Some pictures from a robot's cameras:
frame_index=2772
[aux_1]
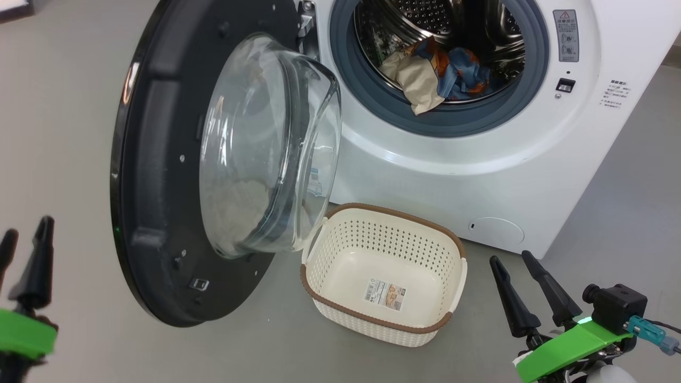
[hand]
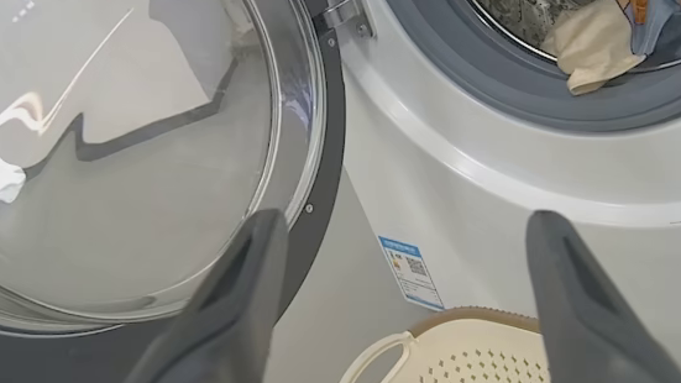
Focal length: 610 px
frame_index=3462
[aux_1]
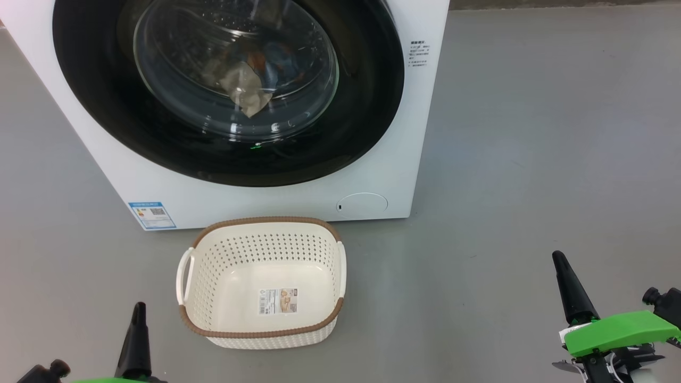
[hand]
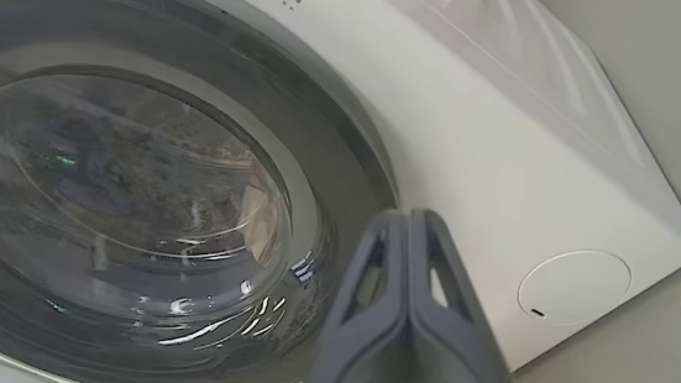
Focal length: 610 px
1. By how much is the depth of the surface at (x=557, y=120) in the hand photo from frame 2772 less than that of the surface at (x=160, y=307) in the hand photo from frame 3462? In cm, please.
17.7 centimetres
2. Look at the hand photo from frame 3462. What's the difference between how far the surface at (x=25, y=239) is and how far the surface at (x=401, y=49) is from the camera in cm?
18.8 centimetres
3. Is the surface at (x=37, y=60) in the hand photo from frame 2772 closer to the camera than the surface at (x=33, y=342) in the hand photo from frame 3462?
yes
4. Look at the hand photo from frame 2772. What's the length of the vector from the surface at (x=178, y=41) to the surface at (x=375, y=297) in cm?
49.4 centimetres
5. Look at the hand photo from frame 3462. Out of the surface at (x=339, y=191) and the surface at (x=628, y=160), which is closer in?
the surface at (x=339, y=191)
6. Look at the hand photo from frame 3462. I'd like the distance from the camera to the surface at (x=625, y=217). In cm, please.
48.9 centimetres
